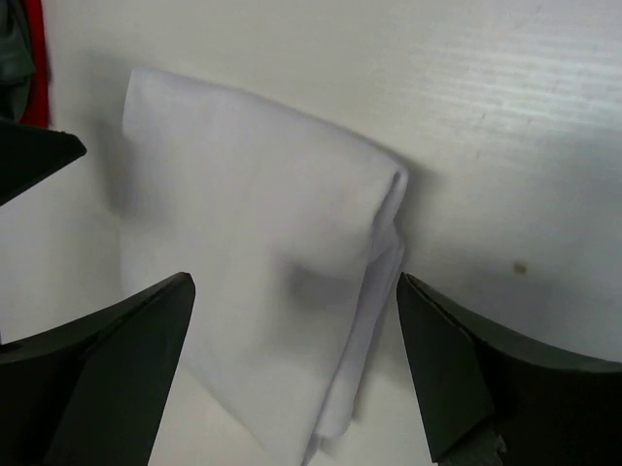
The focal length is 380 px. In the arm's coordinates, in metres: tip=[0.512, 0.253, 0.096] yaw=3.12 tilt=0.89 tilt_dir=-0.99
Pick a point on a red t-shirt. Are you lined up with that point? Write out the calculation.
Red t-shirt: pixel (36, 58)
Going straight down, the gripper lands at: (376, 249)
Offset right in the image ~ -0.366 m
Offset up in the image ~ 0.147 m
Image right, in the arm's axes = (cos(yaw), sin(yaw)) = (cos(3.12), sin(3.12)) = (-1.000, 0.022)
Image up, in the arm's axes = (-sin(yaw), cos(yaw)) = (-0.022, -1.000)
Move = offset right * image right + offset up * image up = -0.366 * (-1.000, 0.022) + 0.147 * (-0.022, -1.000) = (0.363, -0.155) m
New position = tip + move = (0.512, 0.253) + (0.363, -0.155) = (0.875, 0.098) m
Length of the move = sqrt(0.363**2 + (-0.155)**2) = 0.395 m
Lined up (within 0.02 m)? 0.395 >= 0.02, so no
